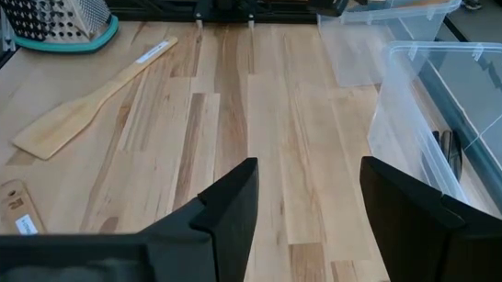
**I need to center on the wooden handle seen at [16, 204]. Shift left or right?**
Left

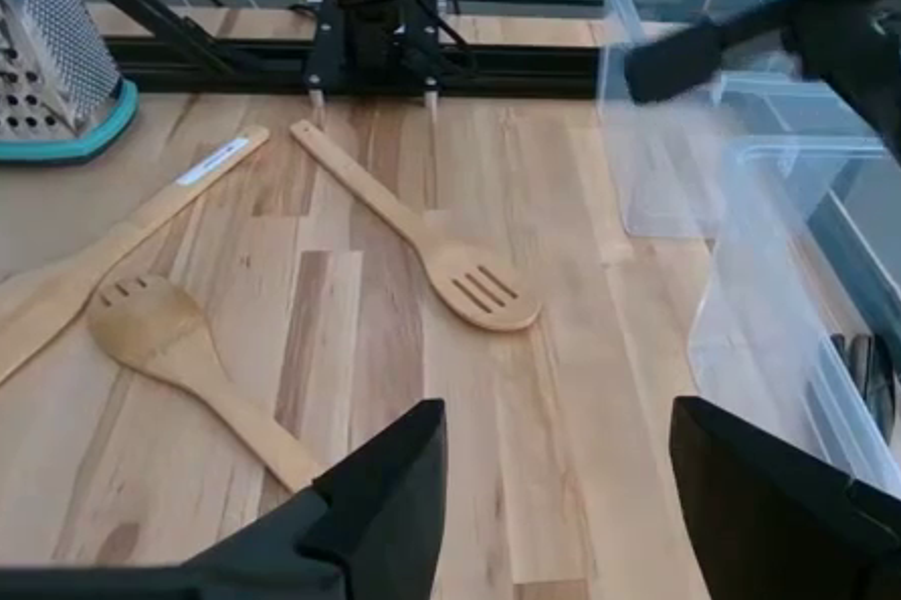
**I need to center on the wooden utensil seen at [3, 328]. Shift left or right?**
Left

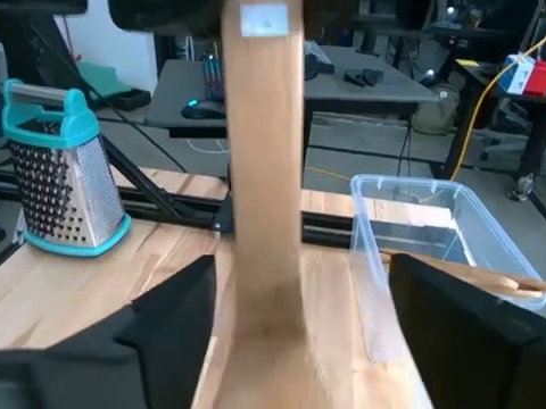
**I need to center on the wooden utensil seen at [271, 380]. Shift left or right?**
Left

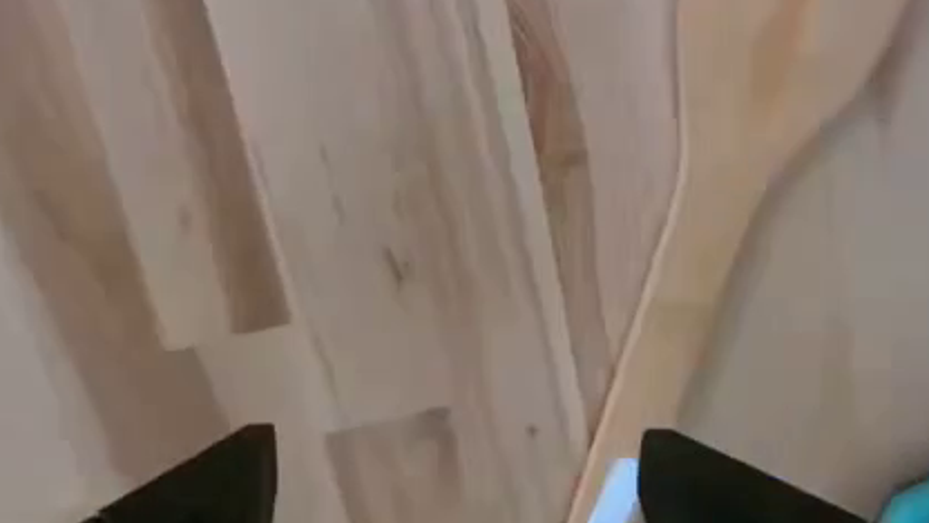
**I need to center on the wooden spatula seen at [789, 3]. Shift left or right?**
Right

